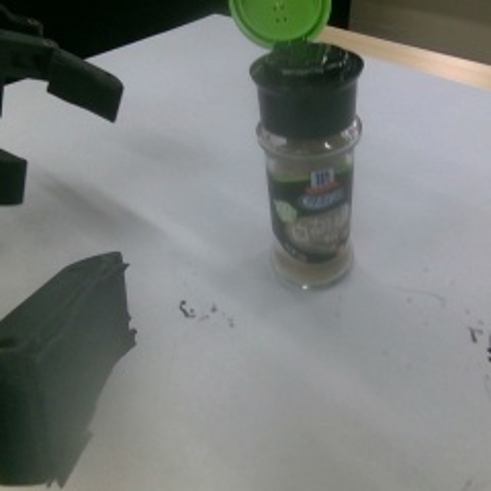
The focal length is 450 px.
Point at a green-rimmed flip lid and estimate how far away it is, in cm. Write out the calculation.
Position in the image: (275, 21)
Edge pixels: (238, 23), (326, 23)
Size in the image = 326 - 238 = 88 px
Actual size: about 3.5 cm
Distance = focal length * actual size / size in the image = 450 * 3.5 / 88 = 17.9 cm
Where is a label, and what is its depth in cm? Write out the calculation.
Position in the image: (309, 201)
Edge pixels: (273, 215), (348, 215)
Size in the image = 348 - 273 = 75 px
Actual size: about 3.3 cm
Distance = focal length * actual size / size in the image = 450 * 3.3 / 75 = 19.8 cm
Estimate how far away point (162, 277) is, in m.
0.23
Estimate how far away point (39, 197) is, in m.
0.29
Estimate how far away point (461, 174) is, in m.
0.28
